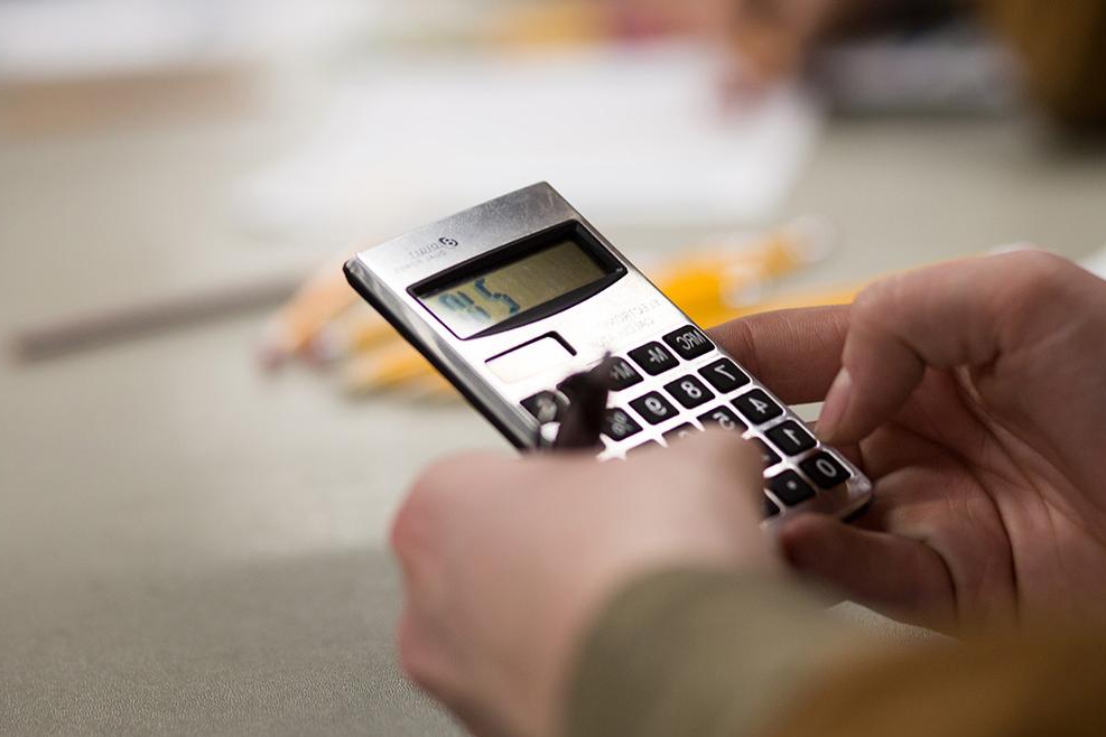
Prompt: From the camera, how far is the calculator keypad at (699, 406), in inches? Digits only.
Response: 15.9

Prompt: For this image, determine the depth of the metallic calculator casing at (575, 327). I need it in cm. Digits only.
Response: 41.3

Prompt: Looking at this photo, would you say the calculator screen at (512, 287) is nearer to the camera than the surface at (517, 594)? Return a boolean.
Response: False

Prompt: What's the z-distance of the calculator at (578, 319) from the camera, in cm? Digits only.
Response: 41.5

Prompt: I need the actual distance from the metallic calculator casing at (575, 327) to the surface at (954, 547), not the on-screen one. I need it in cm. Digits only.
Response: 8.7

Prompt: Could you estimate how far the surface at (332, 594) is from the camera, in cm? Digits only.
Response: 44.0

